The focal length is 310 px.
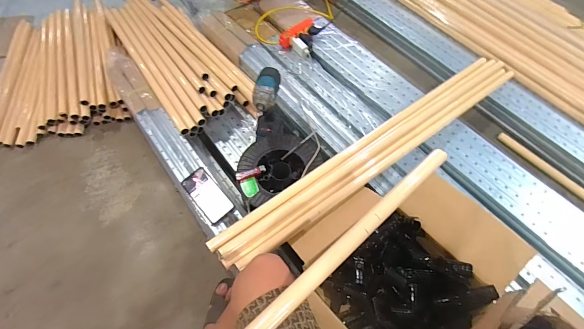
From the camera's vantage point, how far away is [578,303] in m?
0.79

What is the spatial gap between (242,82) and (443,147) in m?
0.71

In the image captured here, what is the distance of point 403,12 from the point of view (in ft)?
4.28

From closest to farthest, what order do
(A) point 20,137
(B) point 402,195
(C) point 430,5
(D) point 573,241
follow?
(B) point 402,195, (D) point 573,241, (A) point 20,137, (C) point 430,5

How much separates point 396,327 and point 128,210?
865mm

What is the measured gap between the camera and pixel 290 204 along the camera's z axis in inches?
29.92

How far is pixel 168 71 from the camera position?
3.463ft

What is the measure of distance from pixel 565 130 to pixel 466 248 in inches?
26.09

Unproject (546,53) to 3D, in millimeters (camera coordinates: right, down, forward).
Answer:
(965, -419, 1169)

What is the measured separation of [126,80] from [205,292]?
0.75 meters

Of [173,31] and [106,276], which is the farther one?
[173,31]

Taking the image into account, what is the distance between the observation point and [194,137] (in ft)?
3.24

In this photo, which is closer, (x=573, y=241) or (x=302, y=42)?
(x=573, y=241)

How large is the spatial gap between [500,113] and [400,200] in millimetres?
862

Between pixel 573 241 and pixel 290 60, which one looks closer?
pixel 573 241

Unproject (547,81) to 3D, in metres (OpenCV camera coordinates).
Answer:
(0.930, -0.302, 1.125)

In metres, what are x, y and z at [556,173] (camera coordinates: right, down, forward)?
(0.897, 0.032, 1.049)

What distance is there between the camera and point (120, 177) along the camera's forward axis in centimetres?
105.2

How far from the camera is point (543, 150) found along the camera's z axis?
1.06 m

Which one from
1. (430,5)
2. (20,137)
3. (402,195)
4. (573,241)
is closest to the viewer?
(402,195)

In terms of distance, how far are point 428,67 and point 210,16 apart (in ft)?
2.91

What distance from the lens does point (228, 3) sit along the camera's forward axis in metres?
1.56

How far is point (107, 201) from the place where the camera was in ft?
3.35
